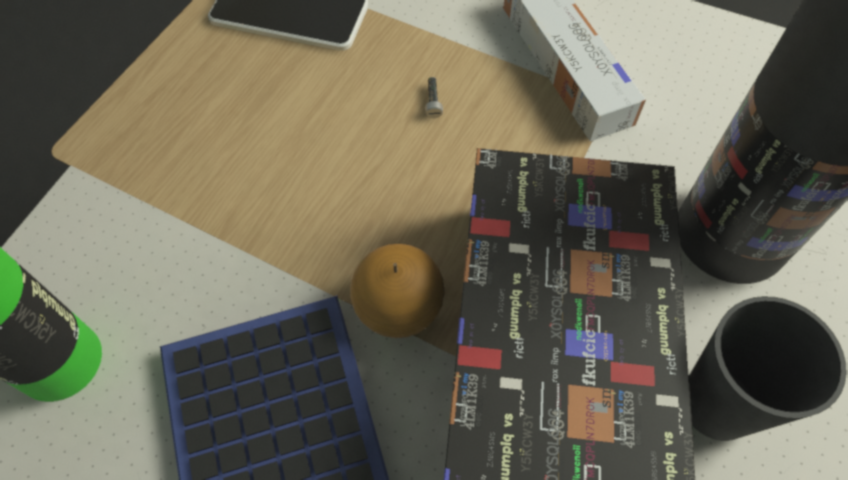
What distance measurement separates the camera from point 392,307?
1.548ft

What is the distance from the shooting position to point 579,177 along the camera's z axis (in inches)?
19.07

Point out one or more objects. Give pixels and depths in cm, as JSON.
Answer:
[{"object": "bolt", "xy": [433, 103], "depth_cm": 60.5}]

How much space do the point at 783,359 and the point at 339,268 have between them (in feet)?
1.027

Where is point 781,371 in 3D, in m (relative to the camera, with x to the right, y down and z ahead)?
(0.230, 0.085, 0.457)

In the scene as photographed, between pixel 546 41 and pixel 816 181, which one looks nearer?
pixel 816 181

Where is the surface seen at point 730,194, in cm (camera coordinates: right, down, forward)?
(20.3, -3.0, 47.1)

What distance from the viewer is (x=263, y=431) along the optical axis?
0.472 meters

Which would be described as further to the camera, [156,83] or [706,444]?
[156,83]

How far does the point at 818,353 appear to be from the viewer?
42.3 cm

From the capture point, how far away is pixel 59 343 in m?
0.456

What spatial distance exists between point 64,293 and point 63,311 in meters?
0.083

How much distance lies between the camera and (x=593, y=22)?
67.1 cm

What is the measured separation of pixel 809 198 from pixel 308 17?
45.2cm

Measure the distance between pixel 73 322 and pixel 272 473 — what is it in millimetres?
168

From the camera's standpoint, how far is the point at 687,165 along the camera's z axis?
0.591 m

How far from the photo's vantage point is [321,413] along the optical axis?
0.477 meters
